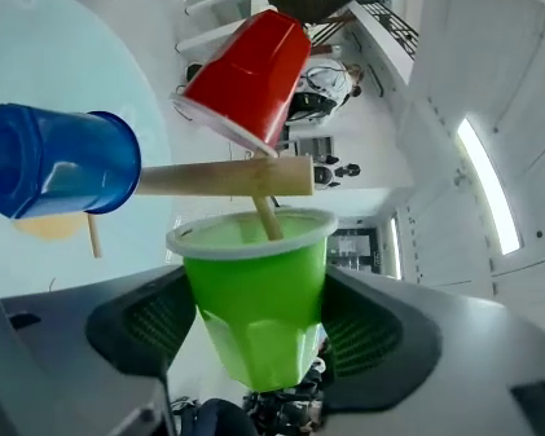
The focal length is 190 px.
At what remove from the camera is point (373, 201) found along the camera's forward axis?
3977 mm

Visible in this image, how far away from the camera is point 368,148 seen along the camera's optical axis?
365.3 cm

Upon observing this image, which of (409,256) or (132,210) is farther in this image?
(409,256)

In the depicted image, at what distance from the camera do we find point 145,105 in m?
0.324

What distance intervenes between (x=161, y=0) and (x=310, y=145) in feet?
9.775

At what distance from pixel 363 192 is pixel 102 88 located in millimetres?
4002

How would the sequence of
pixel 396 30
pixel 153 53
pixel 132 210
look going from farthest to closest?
1. pixel 396 30
2. pixel 153 53
3. pixel 132 210

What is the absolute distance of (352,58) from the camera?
4418mm

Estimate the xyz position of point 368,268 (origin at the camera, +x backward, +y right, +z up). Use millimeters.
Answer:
(-5454, 2708, -1507)

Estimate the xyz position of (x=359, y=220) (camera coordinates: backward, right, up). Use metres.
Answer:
(-5.197, 2.345, -0.129)

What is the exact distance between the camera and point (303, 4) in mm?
3090

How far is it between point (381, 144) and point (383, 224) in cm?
246.4

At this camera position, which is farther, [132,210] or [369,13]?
[369,13]

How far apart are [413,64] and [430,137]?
1186 millimetres

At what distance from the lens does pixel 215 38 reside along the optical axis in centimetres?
108.5

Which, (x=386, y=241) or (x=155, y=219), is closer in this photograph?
(x=155, y=219)

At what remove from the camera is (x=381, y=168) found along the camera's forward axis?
3490 mm

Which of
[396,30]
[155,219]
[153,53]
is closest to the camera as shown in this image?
[155,219]

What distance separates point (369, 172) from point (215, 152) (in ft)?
9.702

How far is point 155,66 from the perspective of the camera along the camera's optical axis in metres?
1.007

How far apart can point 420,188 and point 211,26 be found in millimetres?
4196

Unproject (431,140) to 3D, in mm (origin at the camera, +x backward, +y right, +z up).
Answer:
(-2503, 2574, 1083)

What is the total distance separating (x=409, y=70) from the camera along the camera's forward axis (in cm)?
254.5
